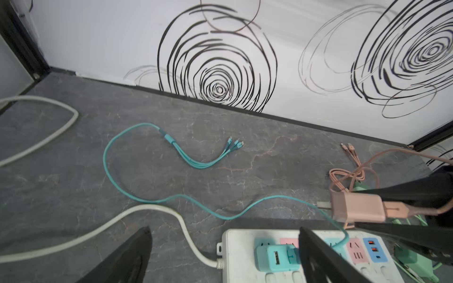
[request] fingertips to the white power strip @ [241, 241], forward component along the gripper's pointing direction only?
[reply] Something like 8.4cm.
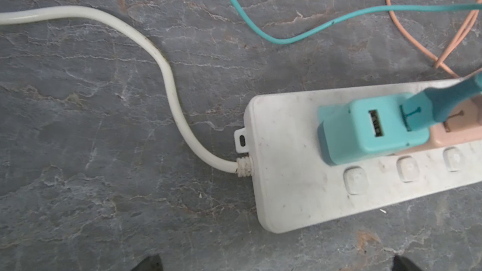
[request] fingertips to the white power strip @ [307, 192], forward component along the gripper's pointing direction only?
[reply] Something like 5.4cm.
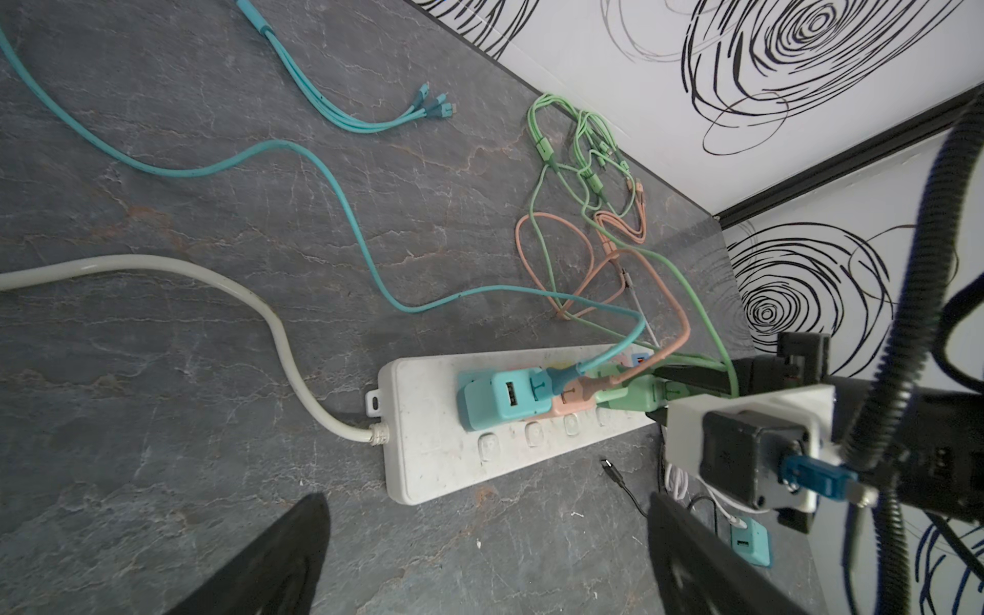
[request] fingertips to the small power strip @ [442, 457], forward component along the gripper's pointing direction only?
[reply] Something like 8.6cm.
